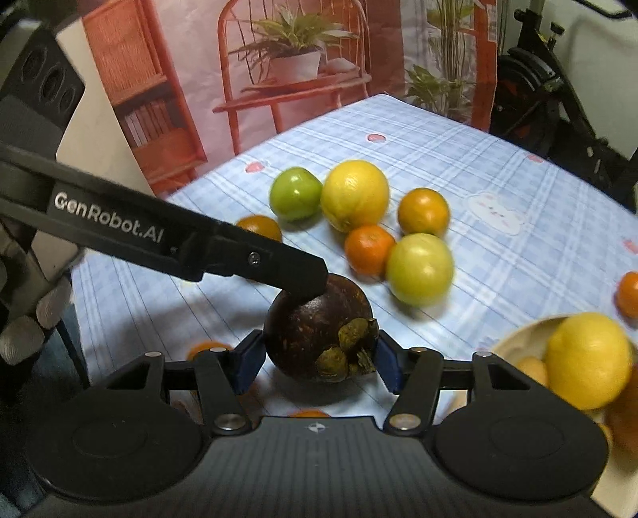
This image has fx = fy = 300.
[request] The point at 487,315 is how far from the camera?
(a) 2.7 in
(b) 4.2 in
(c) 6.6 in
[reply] c
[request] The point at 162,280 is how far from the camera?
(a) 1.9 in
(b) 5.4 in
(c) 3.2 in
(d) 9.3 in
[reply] d
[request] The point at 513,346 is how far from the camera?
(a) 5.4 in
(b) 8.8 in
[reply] a
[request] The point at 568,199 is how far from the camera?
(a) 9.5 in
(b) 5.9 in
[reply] a
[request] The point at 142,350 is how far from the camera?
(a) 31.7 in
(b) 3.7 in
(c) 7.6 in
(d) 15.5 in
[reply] c
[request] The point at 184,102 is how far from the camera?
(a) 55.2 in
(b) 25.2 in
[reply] b
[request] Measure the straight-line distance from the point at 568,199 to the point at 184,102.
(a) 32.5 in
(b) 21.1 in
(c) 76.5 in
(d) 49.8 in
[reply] a
